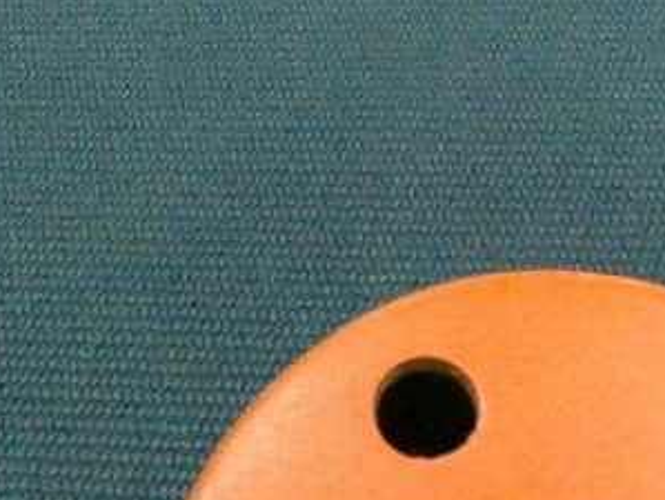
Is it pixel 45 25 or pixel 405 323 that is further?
pixel 45 25

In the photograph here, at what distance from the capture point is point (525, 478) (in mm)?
67

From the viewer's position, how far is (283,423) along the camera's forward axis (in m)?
0.07

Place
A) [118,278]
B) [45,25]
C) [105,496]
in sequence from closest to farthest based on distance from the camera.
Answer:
[105,496] → [118,278] → [45,25]

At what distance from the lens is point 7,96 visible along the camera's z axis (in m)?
0.18

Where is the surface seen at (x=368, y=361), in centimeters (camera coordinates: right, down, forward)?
(0.3, 0.9, 7.4)

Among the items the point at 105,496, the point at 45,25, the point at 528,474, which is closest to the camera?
the point at 528,474

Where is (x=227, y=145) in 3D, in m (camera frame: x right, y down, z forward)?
(-0.020, -0.020, 0.171)

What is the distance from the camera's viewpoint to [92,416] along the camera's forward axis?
14.3cm

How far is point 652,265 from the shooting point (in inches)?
5.84

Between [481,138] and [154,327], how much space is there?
0.07 m

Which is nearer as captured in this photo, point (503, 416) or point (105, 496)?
point (503, 416)

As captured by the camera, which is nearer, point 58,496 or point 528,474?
point 528,474

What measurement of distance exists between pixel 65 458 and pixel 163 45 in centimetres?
8.9

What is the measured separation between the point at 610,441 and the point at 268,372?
3.27 inches

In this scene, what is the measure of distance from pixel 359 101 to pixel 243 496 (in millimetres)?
117

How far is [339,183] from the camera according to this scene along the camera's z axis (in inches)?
6.47

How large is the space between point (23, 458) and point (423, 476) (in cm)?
9.2

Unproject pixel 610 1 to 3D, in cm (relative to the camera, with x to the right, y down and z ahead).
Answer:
(5.8, -5.2, 18.5)

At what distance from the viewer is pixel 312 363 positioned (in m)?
0.07

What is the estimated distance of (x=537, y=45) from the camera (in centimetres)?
17.9

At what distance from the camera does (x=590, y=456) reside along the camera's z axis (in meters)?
0.07

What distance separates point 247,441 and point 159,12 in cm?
14.1
